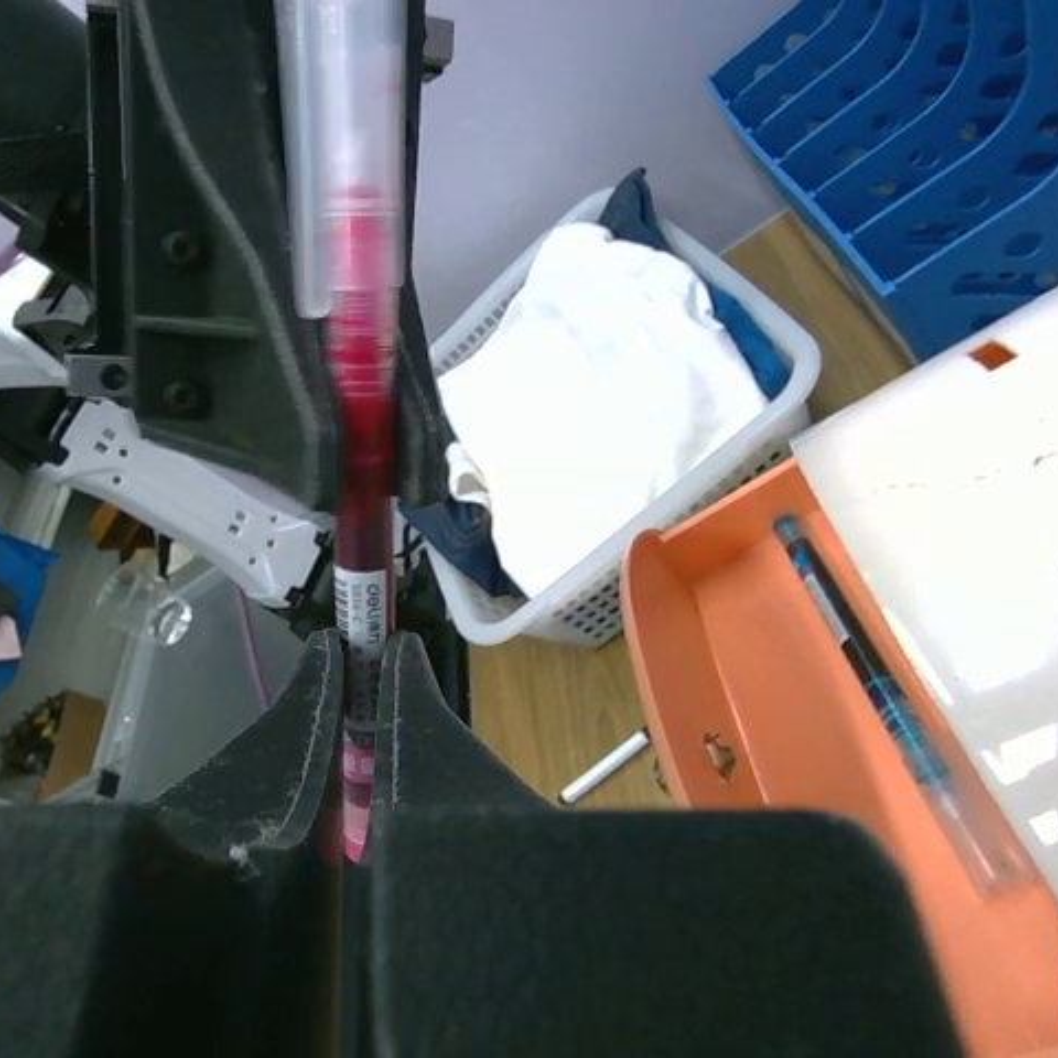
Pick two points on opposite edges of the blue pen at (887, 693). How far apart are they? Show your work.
Real size: about 13.8 cm
Opposite edges: (778, 518), (1005, 880)
Apparent size = sqrt((1005 - 778)^2 + (880 - 518)^2) = 427 px
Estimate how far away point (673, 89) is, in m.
0.665
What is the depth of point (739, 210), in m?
0.734
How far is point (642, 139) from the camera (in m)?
0.694
